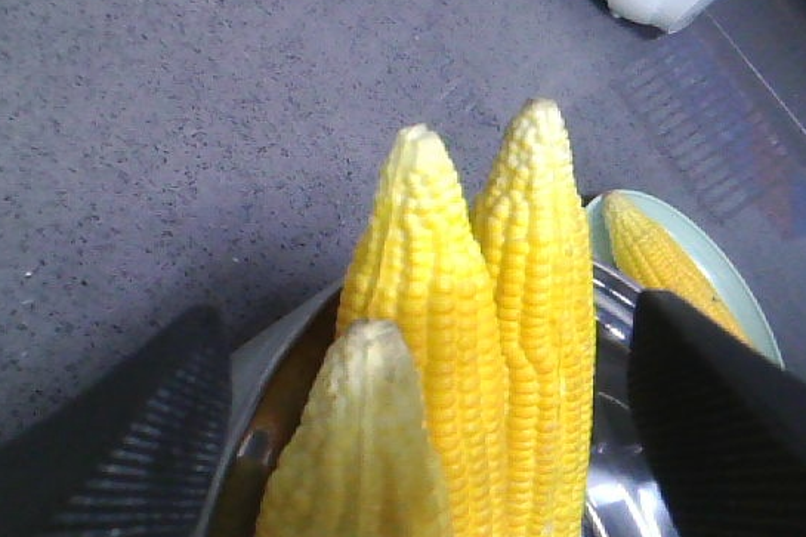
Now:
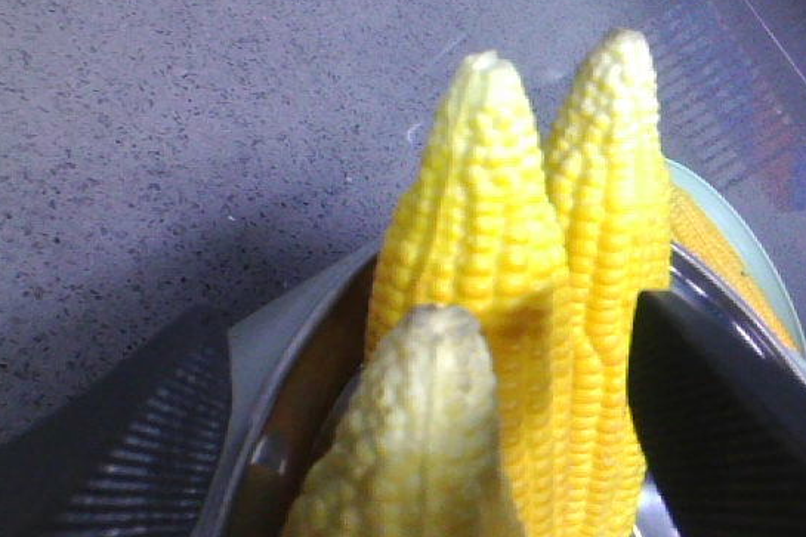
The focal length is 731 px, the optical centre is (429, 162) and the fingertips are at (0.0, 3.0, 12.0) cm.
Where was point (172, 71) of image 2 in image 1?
[183, 131]
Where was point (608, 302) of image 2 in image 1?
[537, 320]
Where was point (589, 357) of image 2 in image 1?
[525, 367]
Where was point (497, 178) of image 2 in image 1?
[427, 222]
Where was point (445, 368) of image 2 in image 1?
[374, 365]
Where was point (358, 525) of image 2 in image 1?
[314, 484]
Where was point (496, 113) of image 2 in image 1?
[424, 172]
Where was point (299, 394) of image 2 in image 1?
[282, 399]
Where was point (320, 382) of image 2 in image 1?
[300, 390]
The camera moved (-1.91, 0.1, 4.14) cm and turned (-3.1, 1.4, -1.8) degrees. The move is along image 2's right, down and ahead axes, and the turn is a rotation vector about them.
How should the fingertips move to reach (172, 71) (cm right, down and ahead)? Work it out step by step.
In image 1: (183, 131)
Lens distortion: small, but the point shifts too little to triangulate reliably
Depth by eye ≈ 33.2 cm
Right of the camera = (x - centre x) × depth / focal length = (172 - 429) × 33.2 / 731 = -11.7 cm
Down from the camera = (y - centre y) × depth / focal length = (71 - 162) × 33.2 / 731 = -4.1 cm
Offset = (right, down, depth) - fingertips = (-11.7, -4.1, 33.2) - (0.0, 3.0, 12.0) = (-11.7, -7.1, 21.2) cm
Is that point where the fingertips would close? no
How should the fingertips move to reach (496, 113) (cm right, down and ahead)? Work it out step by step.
In image 1: (424, 172)
Lens distortion: small
Corrected for the turn = (424, 172) rotated by (3.1, -1.4, 1.8) degrees = (406, 132)
Parallax in x = 406 - 496 = -90 px
Pixels from centre = 406 - 429 = -23 px
Depth = (focal length × move right - pixels from centre × move ahead) / parallax = (731 × (-1.91) - (-23) × 4.14) / (-90) = (-1396.21 - (-95.22)) / (-90) = -1300.99 / (-90) = 14.5 cm
Right of the camera = (x - centre x) × depth / focal length = (496 - 429) × 14.5 / 731 = 1.3 cm
Down from the camera = (y - centre y) × depth / focal length = (113 - 162) × 14.5 / 731 = -1.0 cm
Offset = (right, down, depth) - fingertips = (1.3, -1.0, 14.5) - (0.0, 3.0, 12.0) = (1.3, -4.0, 2.5) cm
Is that point where the fingertips would close? no
